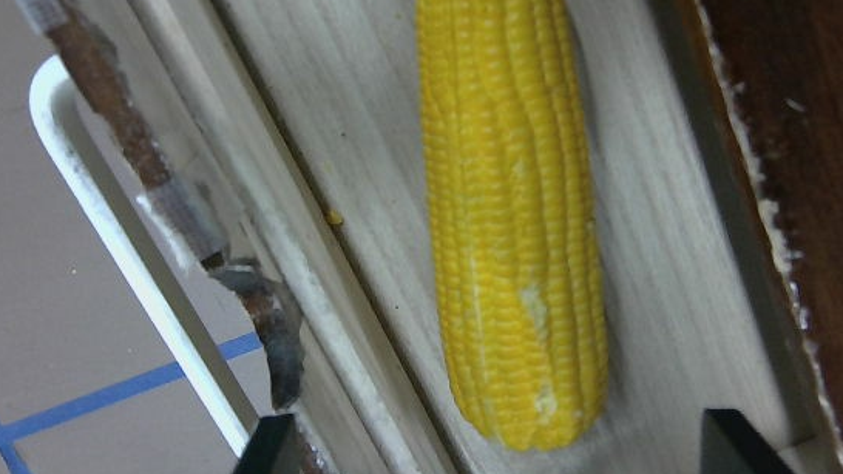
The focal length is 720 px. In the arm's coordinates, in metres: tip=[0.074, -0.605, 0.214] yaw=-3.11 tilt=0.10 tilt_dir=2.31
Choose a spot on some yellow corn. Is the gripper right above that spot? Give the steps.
Yellow corn: pixel (516, 257)
Where the gripper would land: (470, 336)
Gap right in the picture: about 0.013 m
Gap up in the picture: about 0.026 m
Picture right, in the arm's axes = (cos(yaw), sin(yaw)) = (cos(-3.11), sin(-3.11)) = (-1.000, -0.032)
Picture up, in the arm's axes = (-sin(yaw), cos(yaw)) = (0.032, -1.000)
Move = gap right * picture right + gap up * picture up = 0.013 * (-1.000, -0.032) + 0.026 * (0.032, -1.000) = (-0.012, -0.026) m
Goal = tip + move = (0.074, -0.605) + (-0.012, -0.026) = (0.062, -0.631) m
Length of the move = sqrt((-0.012)^2 + (-0.026)^2) = 0.029 m
Lined up (within 0.02 m)? 0.029 >= 0.02, so no
